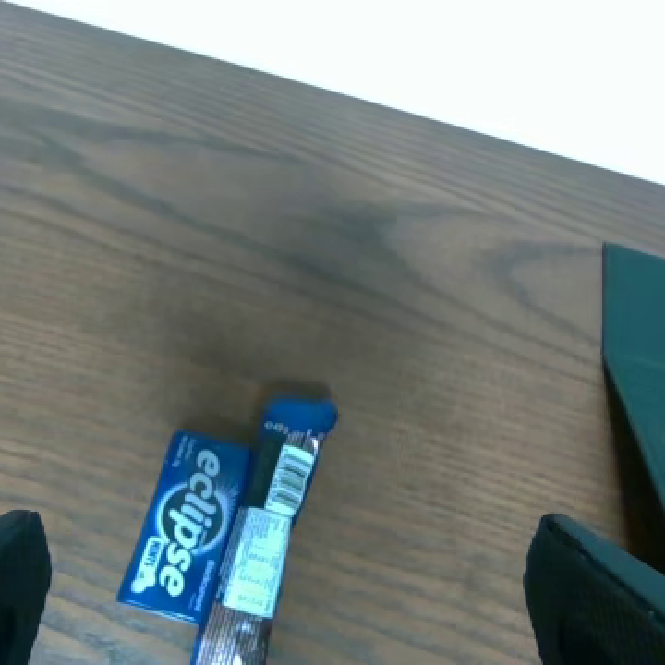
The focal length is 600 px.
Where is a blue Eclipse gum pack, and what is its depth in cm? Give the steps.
Position in the image: (170, 580)
Edges: (160, 612), (215, 440)
Span in the image = √((215 - 160)² + (612 - 440)²) = 181 px
True span ≈ 7.5 cm
Depth = focal length × true span / span in the image = 600 × 7.5 / 181 = 24.9 cm
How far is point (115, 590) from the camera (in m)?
0.266
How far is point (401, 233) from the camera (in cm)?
36.0
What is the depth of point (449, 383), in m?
0.326
